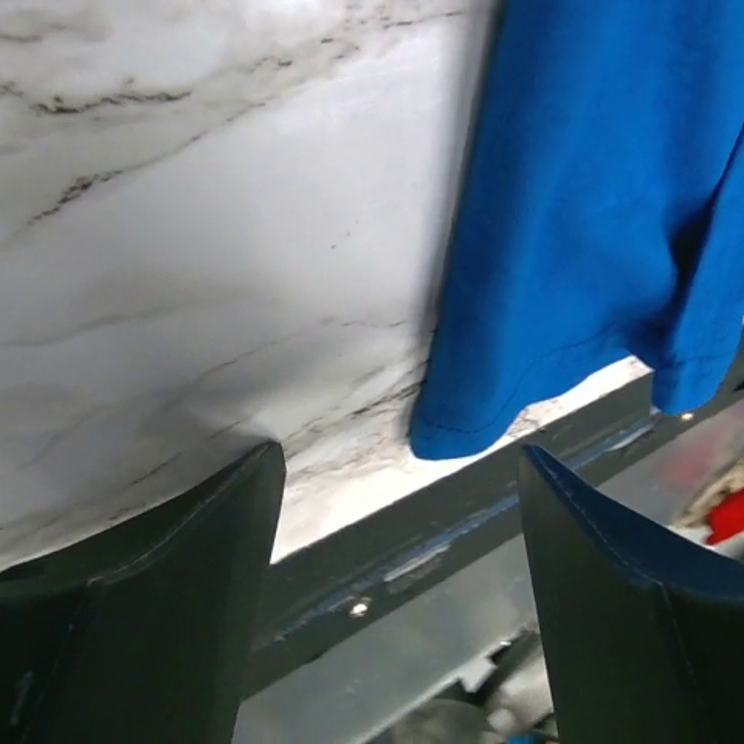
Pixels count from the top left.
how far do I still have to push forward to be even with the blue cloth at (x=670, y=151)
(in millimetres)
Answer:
55 millimetres ahead.
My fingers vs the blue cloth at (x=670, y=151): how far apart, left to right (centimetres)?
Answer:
6.6 centimetres to the right, roughly.
